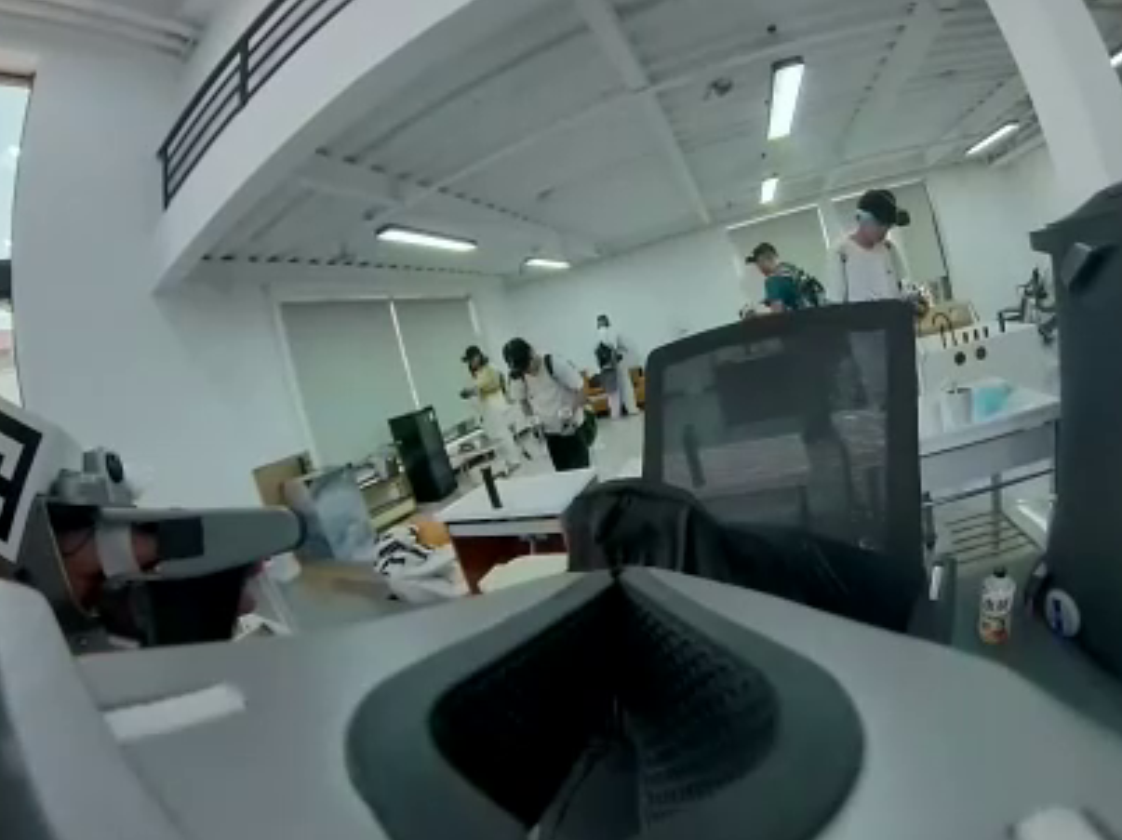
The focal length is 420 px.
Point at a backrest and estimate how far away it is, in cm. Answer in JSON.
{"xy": [785, 420], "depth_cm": 62.8}
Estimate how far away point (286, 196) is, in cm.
249.0
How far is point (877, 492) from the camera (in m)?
0.49
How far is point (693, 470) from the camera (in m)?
0.72
